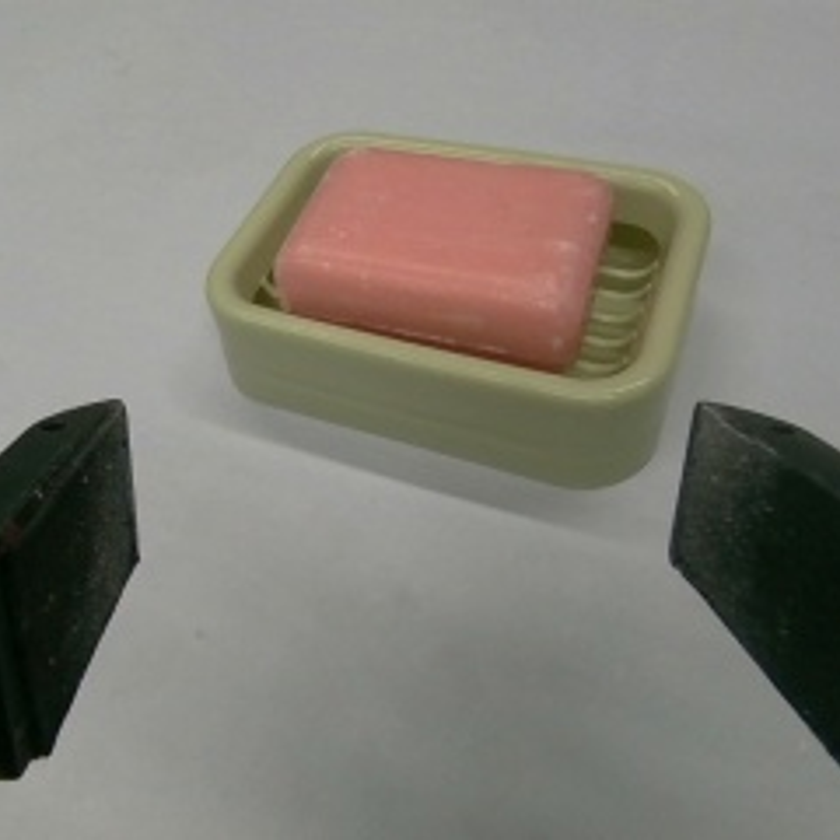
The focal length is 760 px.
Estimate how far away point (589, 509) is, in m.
0.185
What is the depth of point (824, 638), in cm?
7.5
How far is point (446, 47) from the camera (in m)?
0.315
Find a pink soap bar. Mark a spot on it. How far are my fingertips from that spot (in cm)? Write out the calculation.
Where the fingertips would meet: at (402, 463), depth ≈ 11.2 cm
Pink soap bar: at (439, 253), depth ≈ 18.0 cm
Forward = object depth − fingertip depth = 18.0 − 11.2 = 6.8 cm
Right of the fingertips ≈ 1.4 cm
Down from the fingertips ≈ -4.6 cm
Distance = √(forward² + right² + down²) = √(6.8² + 1.4² + (-4.6)²) = 8.3 cm
